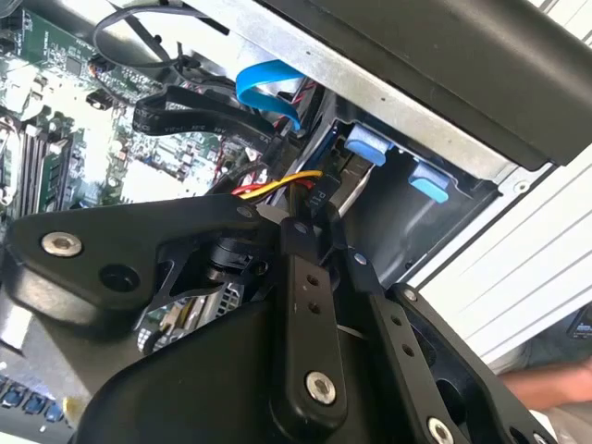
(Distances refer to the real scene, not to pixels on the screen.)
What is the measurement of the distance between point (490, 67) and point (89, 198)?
0.349 m

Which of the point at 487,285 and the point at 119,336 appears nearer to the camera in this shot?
the point at 119,336

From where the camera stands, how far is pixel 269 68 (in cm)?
13.2

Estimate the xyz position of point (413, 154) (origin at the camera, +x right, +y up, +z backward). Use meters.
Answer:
(0.047, 0.026, -0.145)

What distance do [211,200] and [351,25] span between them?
67 millimetres

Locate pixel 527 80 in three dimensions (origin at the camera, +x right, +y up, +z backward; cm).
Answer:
(7.2, 4.4, -11.2)

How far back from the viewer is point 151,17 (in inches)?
6.92

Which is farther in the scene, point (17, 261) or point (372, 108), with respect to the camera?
point (372, 108)

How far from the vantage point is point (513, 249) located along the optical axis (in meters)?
0.356

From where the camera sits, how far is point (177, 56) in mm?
265

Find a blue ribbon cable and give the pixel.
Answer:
(263, 73)

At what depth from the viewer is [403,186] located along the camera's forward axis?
8.80 inches

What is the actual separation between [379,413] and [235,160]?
25.9 cm

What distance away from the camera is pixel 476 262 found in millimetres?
370

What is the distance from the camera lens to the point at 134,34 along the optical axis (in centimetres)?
26.7

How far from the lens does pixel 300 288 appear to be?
3.42 inches

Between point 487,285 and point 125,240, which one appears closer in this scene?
point 125,240

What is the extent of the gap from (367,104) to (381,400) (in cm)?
8.9
